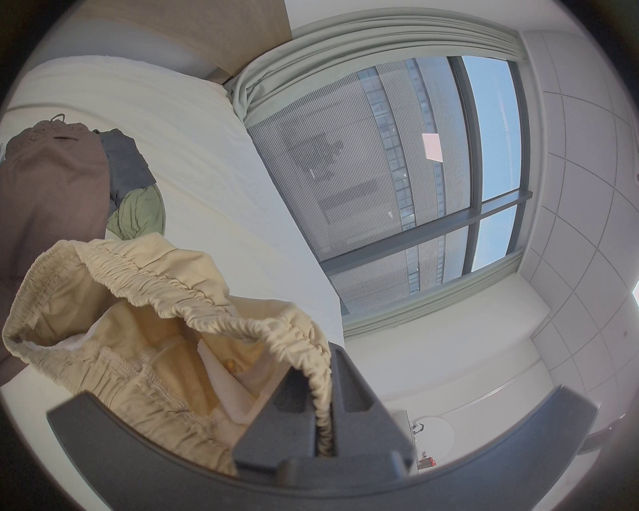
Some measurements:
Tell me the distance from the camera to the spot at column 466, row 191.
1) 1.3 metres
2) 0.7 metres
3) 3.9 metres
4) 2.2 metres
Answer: 1)
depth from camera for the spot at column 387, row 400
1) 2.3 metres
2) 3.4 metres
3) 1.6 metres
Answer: 3)
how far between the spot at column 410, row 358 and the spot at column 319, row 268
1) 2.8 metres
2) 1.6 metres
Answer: 2)
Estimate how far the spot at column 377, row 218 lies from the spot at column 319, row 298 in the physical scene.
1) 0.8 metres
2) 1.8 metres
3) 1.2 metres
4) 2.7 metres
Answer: 1)
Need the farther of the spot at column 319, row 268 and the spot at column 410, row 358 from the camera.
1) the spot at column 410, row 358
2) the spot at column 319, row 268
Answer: 1)
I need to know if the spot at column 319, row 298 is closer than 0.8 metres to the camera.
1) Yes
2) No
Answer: 2)
